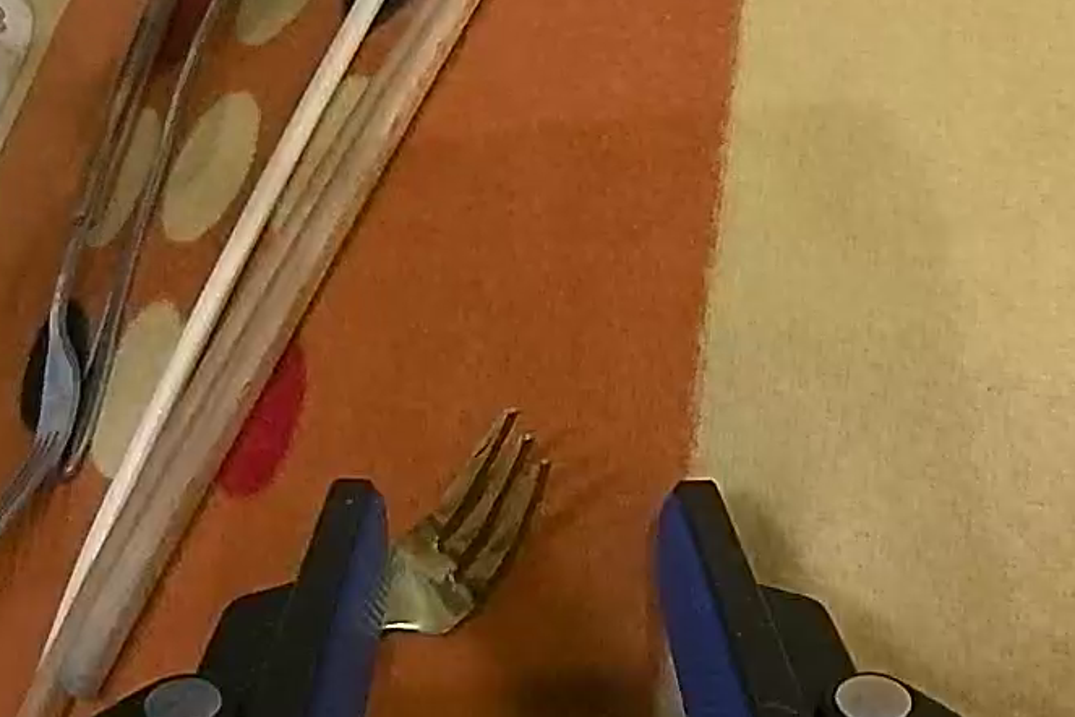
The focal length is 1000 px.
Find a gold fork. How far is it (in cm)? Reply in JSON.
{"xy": [445, 568], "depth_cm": 14.0}
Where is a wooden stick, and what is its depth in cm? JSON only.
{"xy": [93, 626], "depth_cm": 17.4}
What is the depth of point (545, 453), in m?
0.144
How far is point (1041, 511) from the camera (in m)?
0.102
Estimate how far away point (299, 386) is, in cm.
17.8
